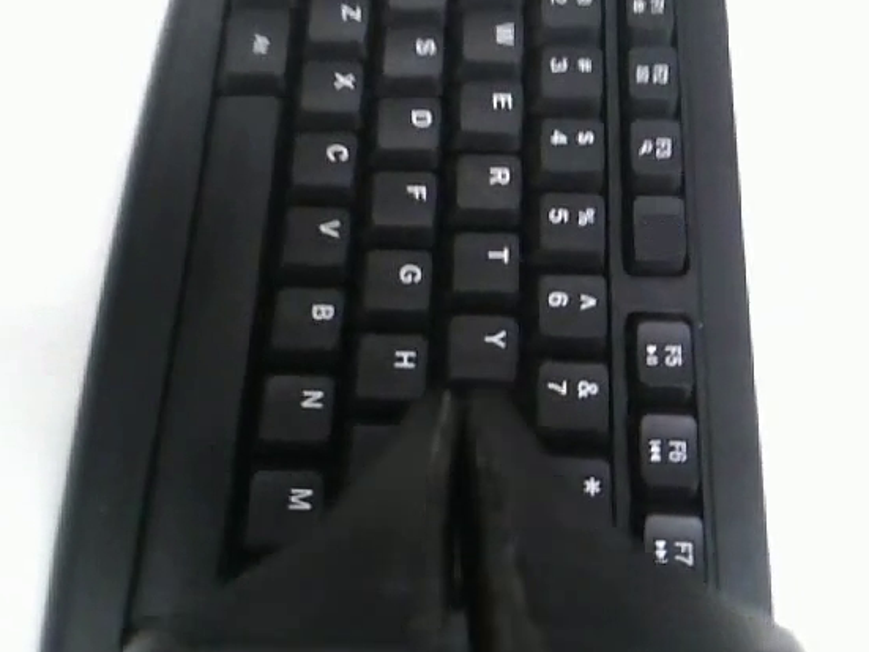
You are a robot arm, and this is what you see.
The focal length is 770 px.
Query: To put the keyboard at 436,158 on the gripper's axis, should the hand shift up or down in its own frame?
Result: up
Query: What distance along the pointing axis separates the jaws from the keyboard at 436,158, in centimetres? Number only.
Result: 7.7
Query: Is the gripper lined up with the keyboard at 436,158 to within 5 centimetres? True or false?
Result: True.
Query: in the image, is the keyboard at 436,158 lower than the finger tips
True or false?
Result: False.
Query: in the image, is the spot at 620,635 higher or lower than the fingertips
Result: Lower.
